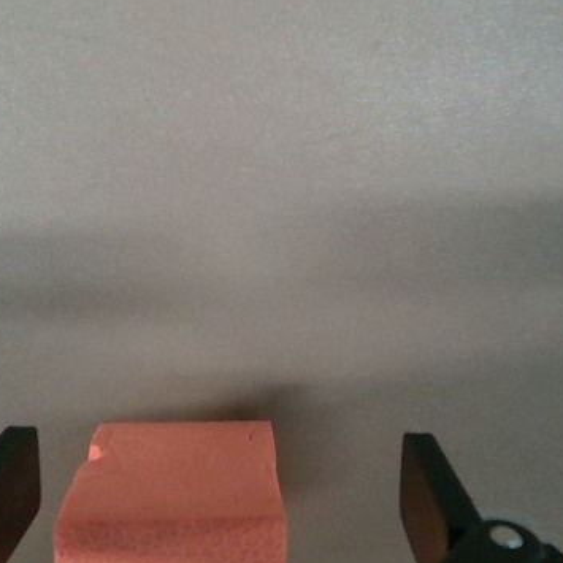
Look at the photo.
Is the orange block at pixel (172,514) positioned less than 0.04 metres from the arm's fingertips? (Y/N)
Y

